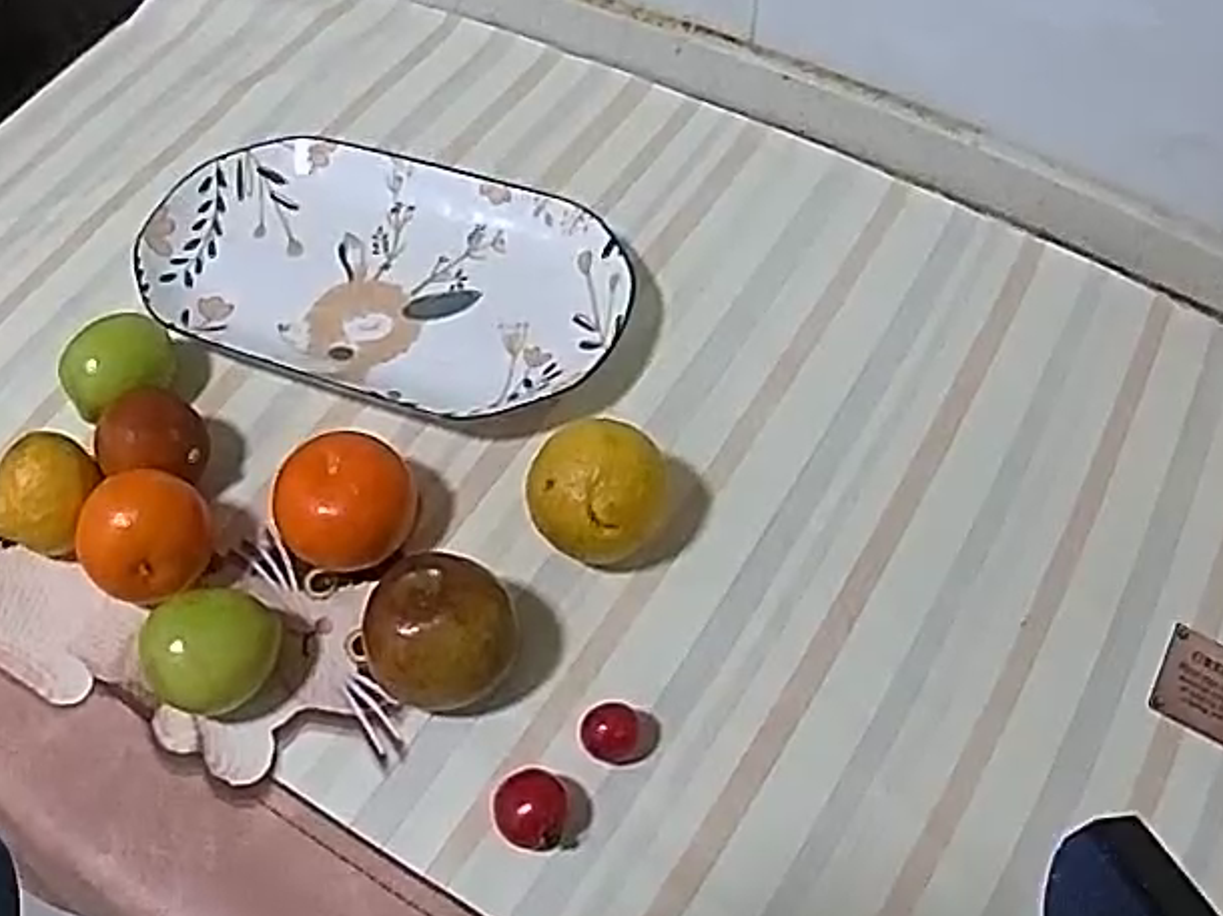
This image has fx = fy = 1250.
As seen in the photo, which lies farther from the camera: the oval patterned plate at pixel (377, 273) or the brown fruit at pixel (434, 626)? The oval patterned plate, by depth.
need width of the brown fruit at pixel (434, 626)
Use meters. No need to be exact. Somewhere near 0.06m.
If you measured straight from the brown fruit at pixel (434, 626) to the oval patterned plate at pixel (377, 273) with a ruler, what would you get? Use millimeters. approx 242mm
